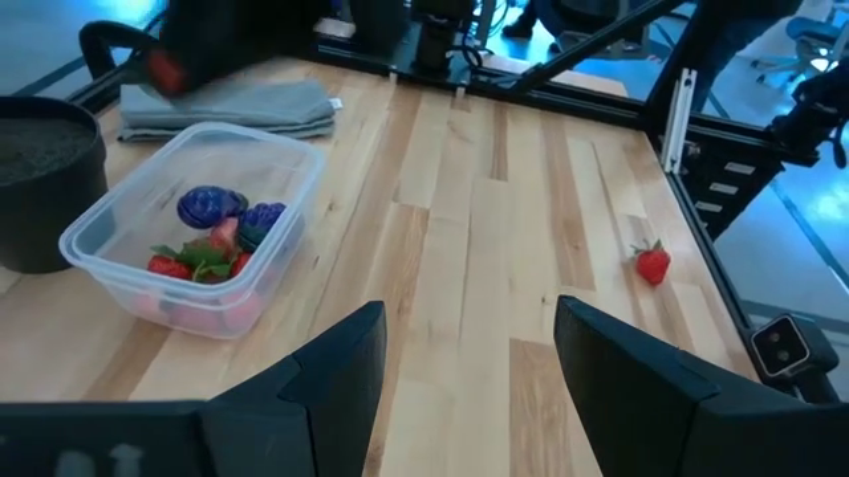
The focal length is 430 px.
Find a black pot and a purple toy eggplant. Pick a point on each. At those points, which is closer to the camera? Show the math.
Black pot: pixel (45, 196), depth ≈ 29.2 cm
Purple toy eggplant: pixel (210, 203), depth ≈ 35.7 cm
Comparison: 29.2 < 35.7
Closer: black pot
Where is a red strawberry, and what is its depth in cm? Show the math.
Location: (653, 257)
Opposite edges: (649, 248), (659, 284)
Size in pixels = √((659 - 649)² + (284 - 248)²) = 37 px
Actual size ≈ 3.8 cm
Distance = focal length · actual size / size in pixels = 430 · 3.8 / 37 = 44.2 cm
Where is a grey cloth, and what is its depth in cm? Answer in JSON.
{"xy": [287, 107], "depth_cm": 54.4}
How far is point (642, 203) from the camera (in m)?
0.55
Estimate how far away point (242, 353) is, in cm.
32.2
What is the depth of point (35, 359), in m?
0.29
